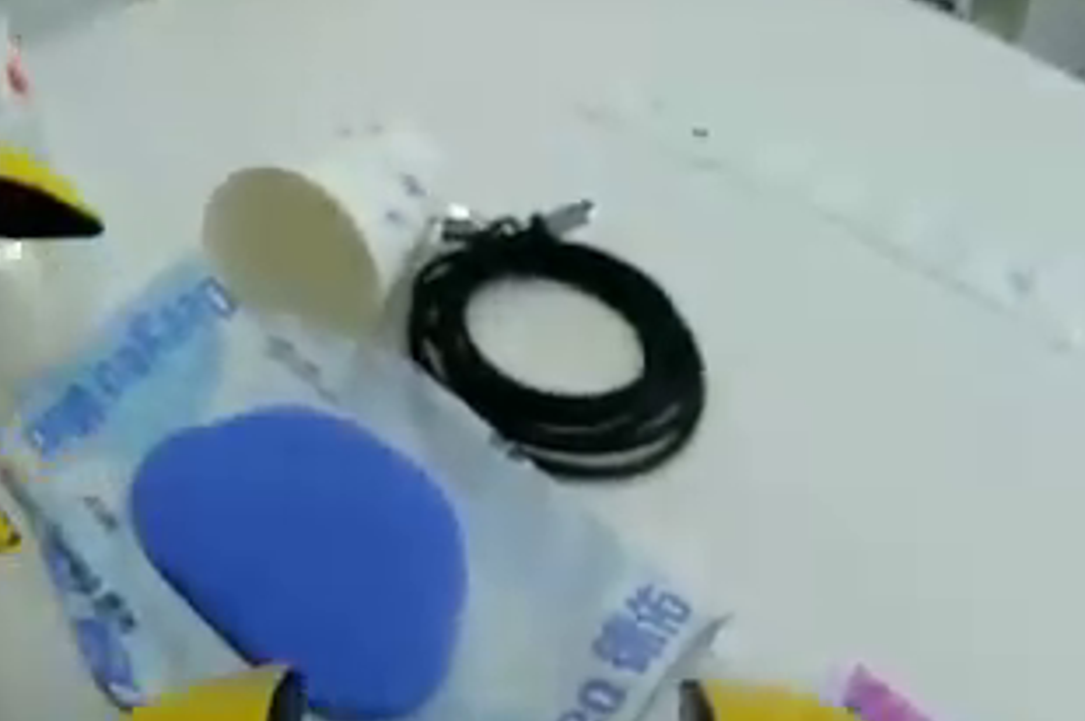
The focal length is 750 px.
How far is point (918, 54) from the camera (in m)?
0.563
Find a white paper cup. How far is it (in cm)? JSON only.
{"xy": [316, 239], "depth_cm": 23.4}
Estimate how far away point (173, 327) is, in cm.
24.2
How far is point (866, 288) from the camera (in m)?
0.305
